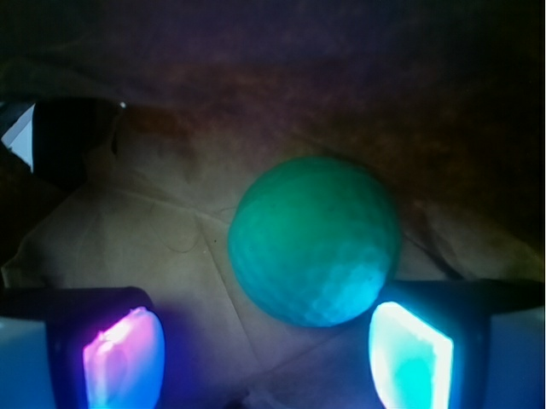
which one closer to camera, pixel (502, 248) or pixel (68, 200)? The nearer one is pixel (502, 248).
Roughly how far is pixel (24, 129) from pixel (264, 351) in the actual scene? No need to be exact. It comes to 10 cm.
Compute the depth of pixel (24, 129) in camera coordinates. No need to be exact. Estimated at 8 cm.
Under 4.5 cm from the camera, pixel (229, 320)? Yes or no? No.
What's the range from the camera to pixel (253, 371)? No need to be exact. About 7 cm from the camera.
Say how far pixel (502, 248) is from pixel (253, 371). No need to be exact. They're about 7 cm apart.
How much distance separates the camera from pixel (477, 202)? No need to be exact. Pixel (477, 202) sits about 7 cm away.
